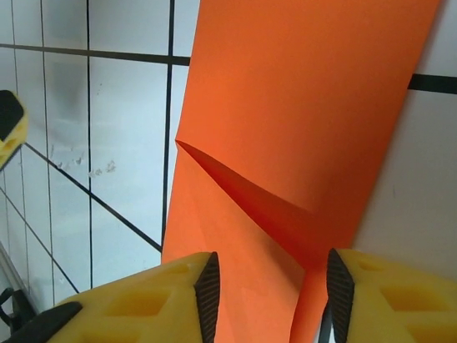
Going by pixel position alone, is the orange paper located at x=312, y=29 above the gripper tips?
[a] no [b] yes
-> b
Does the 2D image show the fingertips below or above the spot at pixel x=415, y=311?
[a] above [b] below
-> a
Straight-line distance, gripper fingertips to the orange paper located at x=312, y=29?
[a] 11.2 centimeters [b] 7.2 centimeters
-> b
